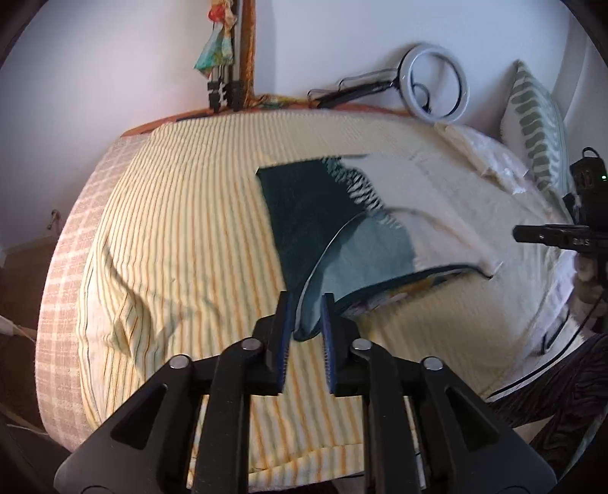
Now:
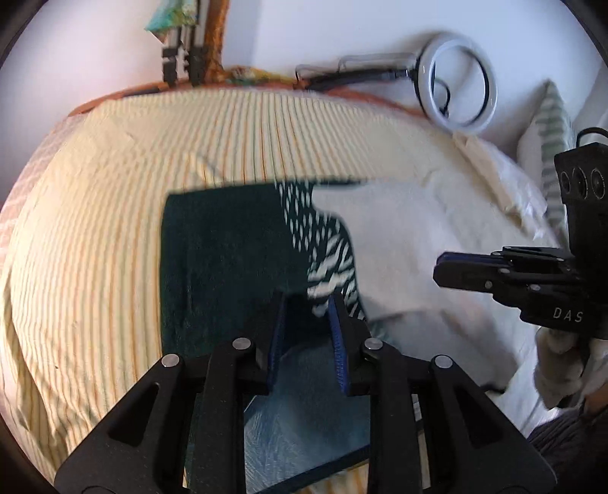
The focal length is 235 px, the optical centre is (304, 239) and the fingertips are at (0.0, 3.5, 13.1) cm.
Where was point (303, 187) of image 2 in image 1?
[335, 158]
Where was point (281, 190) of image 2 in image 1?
[323, 162]
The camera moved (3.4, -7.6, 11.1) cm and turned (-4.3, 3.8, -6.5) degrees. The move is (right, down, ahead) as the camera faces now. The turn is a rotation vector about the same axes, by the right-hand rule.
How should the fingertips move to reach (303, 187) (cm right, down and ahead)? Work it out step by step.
Match in image 1: (335, 158)
Lens distortion: too large to triangulate
Depth by eye ≈ 15.9 cm
Right of the camera = (x − centre x) × depth ÷ focal length = (303 − 304) × 15.9 ÷ 235 = -0.1 cm
Down from the camera = (y − centre y) × depth ÷ focal length = (187 − 239) × 15.9 ÷ 235 = -3.5 cm
Offset = (right, down, depth) − fingertips = (-0.1, -3.5, 15.9) − (0.0, 3.5, 13.1) = (-0.1, -7.0, 2.8) cm
Would closing now pinch that exact spot? no
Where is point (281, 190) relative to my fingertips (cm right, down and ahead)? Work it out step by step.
Match in image 1: (323, 162)
Lens distortion: too large to triangulate
Depth by eye ≈ 15.4 cm
Right of the camera = (x − centre x) × depth ÷ focal length = (281 − 304) × 15.4 ÷ 235 = -1.5 cm
Down from the camera = (y − centre y) × depth ÷ focal length = (190 − 239) × 15.4 ÷ 235 = -3.2 cm
Offset = (right, down, depth) − fingertips = (-1.5, -3.2, 15.4) − (0.0, 3.5, 13.1) = (-1.5, -6.7, 2.3) cm
Would closing now pinch that exact spot? no
